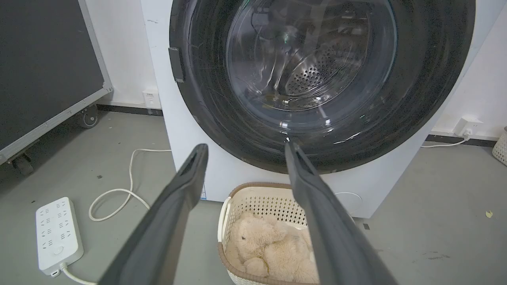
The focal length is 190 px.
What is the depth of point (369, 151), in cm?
39.9
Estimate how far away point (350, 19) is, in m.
0.341
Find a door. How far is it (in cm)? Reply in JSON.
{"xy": [221, 111], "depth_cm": 40.6}
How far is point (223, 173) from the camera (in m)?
0.550
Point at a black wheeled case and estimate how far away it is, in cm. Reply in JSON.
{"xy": [48, 71], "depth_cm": 71.6}
